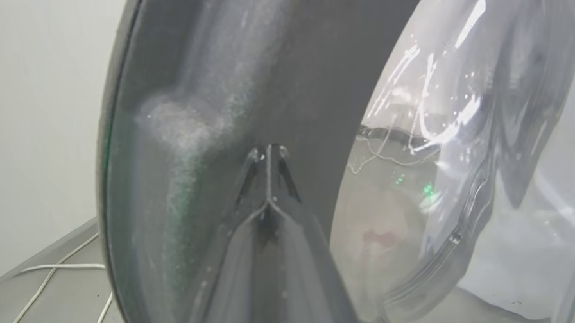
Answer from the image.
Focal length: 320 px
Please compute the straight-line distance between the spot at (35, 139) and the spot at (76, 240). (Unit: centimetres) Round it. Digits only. 33
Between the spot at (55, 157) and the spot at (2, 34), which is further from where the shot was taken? spot at (55, 157)
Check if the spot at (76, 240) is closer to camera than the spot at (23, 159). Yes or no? No.
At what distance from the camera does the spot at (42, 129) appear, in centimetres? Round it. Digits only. 68
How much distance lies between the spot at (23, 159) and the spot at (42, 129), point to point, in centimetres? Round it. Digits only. 9
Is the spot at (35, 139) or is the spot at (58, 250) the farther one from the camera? spot at (58, 250)
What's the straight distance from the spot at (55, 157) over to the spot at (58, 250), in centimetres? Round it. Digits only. 28
